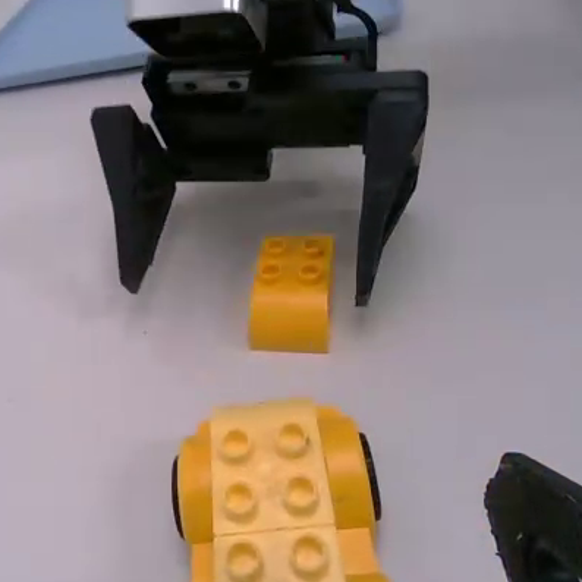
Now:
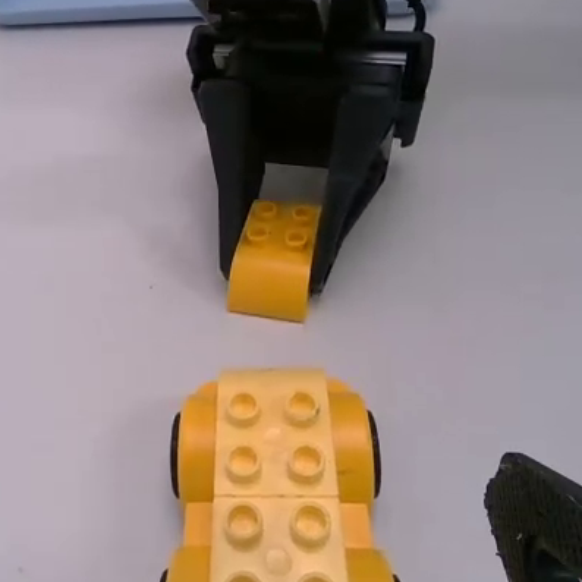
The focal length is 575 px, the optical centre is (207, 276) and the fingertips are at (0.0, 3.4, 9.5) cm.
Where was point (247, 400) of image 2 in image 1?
[238, 437]
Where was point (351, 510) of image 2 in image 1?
[353, 536]
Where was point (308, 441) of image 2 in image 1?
[301, 472]
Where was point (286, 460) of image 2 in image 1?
[281, 493]
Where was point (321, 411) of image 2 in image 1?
[311, 440]
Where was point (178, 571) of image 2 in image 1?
out of view
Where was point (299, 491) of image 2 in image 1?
[296, 523]
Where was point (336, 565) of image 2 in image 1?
out of view
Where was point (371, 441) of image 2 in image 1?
[365, 465]
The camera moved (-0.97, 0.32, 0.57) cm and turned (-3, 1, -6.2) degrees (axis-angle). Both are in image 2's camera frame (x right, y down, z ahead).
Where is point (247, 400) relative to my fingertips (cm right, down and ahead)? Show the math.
In image 1: (238, 437)
Lens distortion: small
Without the rotation = (238, 437) rotated by (3, -1, 6.2) degrees = (212, 407)
Parallax in x = 212 - 247 = -35 px
Pixels from centre = 212 - 207 = 5 px
Depth = (focal length · move right - pixels from centre · move ahead) / parallax = (575 · (-0.97) - 5 · 0.57) / (-35) = (-557.75 - 2.85) / (-35) = -560.6 / (-35) = 16.0 cm
Right of the camera = (x - centre x) · depth / focal length = (247 - 207) · 16.0 / 575 = 1.1 cm
Down from the camera = (y - centre y) · depth / focal length = (400 - 276) · 16.0 / 575 = 3.5 cm
From the fingertips = (right, down, depth) - fingertips = (1.1, 3.5, 16.0) - (0.0, 3.4, 9.5) = (1.1, 0.1, 6.5) cm
Is that point where the fingertips would close? no
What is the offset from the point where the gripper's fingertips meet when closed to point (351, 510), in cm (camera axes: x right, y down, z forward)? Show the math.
In image 1: (353, 536)
Lens distortion: small
Without the rotation = (353, 536) rotated by (3, -1, 6.2) degrees = (313, 513)
Parallax in x = 313 - 351 = -38 px
Pixels from centre = 313 - 207 = 106 px
Depth = (focal length · move right - pixels from centre · move ahead) / parallax = (575 · (-0.97) - 106 · 0.57) / (-38) = (-557.75 - 60.42) / (-38) = -618.17 / (-38) = 16.3 cm
Right of the camera = (x - centre x) · depth / focal length = (351 - 207) · 16.3 / 575 = 4.1 cm
Down from the camera = (y - centre y) · depth / focal length = (510 - 276) · 16.3 / 575 = 6.6 cm
From the fingertips = (right, down, depth) - fingertips = (4.1, 6.6, 16.3) - (0.0, 3.4, 9.5) = (4.1, 3.2, 6.8) cm
Is that point where the fingertips would close? no
